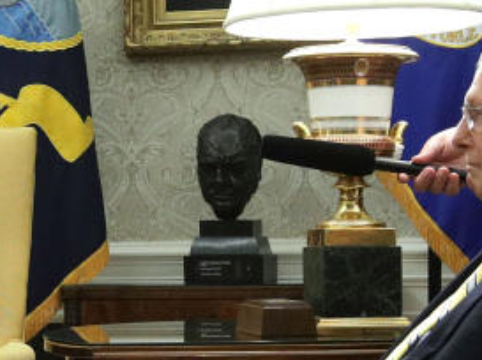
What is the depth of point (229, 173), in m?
3.88
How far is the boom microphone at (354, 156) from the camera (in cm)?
246.9
